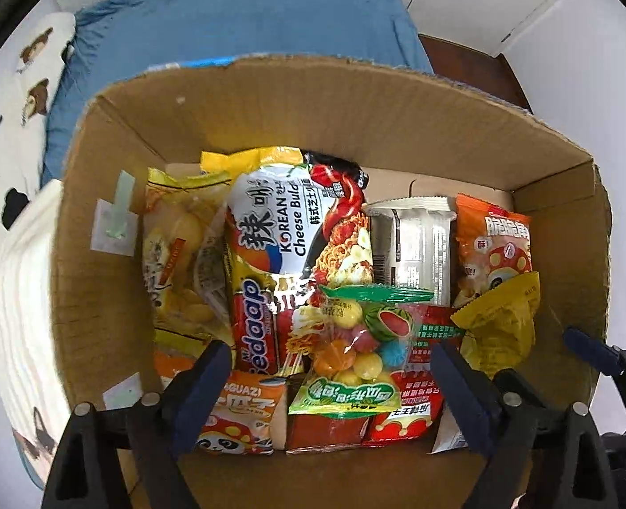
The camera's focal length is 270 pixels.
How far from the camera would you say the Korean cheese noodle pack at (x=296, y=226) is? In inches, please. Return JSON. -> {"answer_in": 6.2}
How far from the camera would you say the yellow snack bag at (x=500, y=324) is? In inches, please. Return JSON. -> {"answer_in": 5.8}
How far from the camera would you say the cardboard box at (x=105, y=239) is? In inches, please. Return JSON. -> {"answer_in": 5.0}
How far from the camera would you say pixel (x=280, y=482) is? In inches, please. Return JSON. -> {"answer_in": 5.7}
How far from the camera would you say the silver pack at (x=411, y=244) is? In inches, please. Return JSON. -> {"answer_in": 6.6}
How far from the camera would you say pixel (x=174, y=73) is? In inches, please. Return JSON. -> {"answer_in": 3.8}
